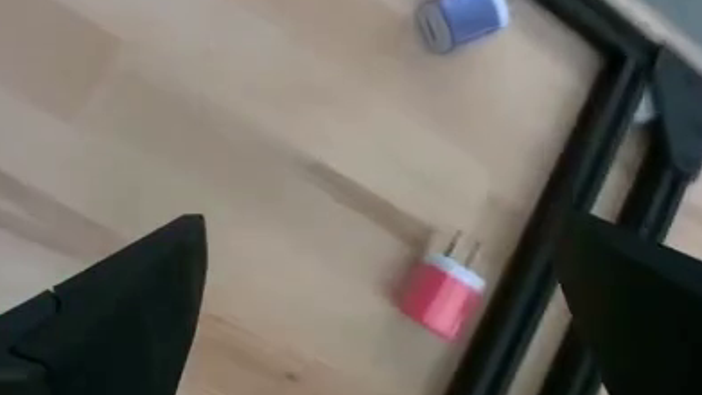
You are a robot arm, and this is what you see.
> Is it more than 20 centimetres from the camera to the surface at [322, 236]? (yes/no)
yes
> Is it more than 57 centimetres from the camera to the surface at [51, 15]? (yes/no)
no
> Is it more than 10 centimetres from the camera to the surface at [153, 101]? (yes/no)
yes
